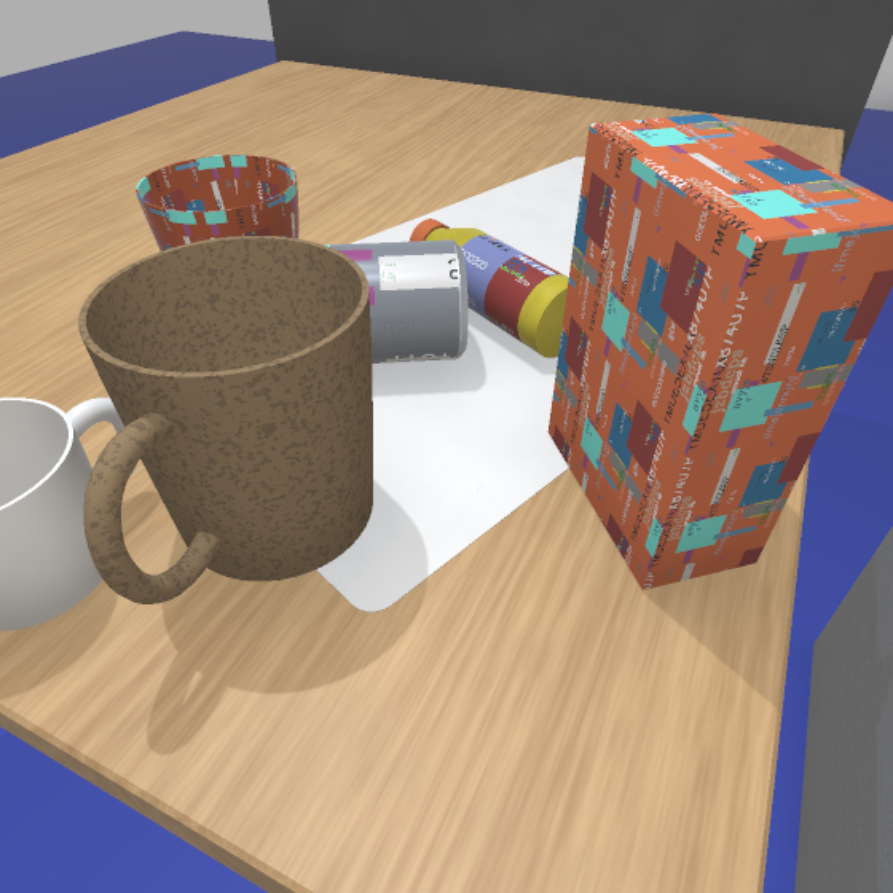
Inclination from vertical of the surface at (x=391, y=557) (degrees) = 90
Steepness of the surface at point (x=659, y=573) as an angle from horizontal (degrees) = 90
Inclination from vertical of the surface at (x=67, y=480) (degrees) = 1
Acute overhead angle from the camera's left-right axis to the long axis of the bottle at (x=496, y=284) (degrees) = 53
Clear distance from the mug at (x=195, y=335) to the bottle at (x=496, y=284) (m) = 0.12
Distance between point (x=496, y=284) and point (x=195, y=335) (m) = 0.18
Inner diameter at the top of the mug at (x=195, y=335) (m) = 0.09
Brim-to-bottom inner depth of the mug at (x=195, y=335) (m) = 0.10
